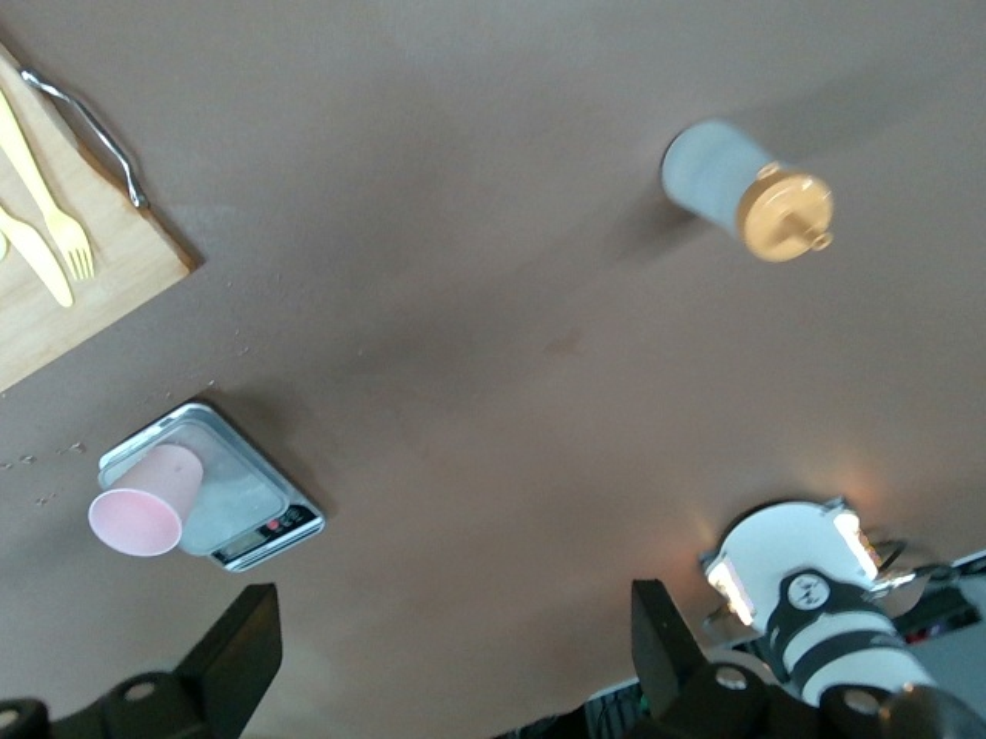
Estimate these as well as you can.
Exercise: find the lateral displacement from the fingertips to the whole bottle seen at (744, 196).
Right 6.4in

What's the forward offset of the whole bottle seen at (744, 196) from the fingertips along the tool axis?
8.3in

What's the gripper-frame vertical offset between the gripper's line and the whole bottle seen at (744, 196)?
Up 5.6in

